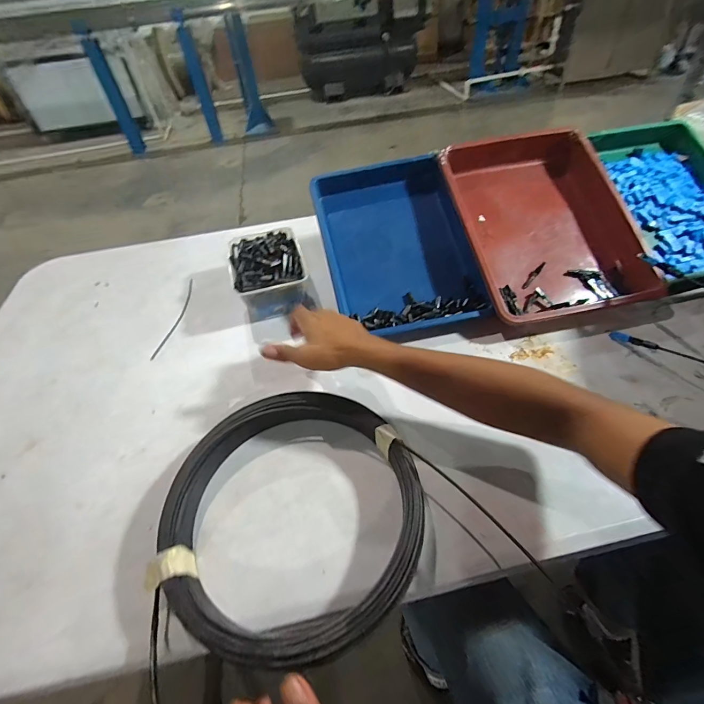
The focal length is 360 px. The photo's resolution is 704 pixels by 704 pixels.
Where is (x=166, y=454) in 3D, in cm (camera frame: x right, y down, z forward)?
(-23.5, 13.0, 45.4)

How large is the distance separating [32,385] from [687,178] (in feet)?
3.791

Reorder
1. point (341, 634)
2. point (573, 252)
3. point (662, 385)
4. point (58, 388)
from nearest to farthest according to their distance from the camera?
point (341, 634)
point (662, 385)
point (58, 388)
point (573, 252)

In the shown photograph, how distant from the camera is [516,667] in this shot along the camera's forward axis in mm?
403

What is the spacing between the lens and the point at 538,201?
65.4cm

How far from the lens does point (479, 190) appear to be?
65.7 cm

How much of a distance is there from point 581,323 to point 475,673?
0.477m

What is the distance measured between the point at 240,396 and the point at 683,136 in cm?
92.0

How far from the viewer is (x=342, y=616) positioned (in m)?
0.292

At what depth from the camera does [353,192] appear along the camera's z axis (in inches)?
26.35

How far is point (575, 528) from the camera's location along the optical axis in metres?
0.358

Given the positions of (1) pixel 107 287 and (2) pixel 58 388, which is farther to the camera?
(1) pixel 107 287

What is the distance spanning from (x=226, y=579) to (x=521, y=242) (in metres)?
0.642

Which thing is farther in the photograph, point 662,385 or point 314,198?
point 314,198

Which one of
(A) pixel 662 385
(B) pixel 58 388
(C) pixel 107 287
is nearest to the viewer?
(A) pixel 662 385

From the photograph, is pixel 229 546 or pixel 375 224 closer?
pixel 229 546

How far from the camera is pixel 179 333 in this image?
599 millimetres

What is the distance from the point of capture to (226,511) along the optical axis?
0.402m

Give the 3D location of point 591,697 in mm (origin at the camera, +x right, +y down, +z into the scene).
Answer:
(262, 378, 388)

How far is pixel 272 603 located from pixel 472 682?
26.9 centimetres

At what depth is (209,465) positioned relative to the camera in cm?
40.6

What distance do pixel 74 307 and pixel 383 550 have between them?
2.199ft

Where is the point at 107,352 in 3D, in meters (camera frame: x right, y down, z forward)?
(-0.395, 0.001, 0.581)
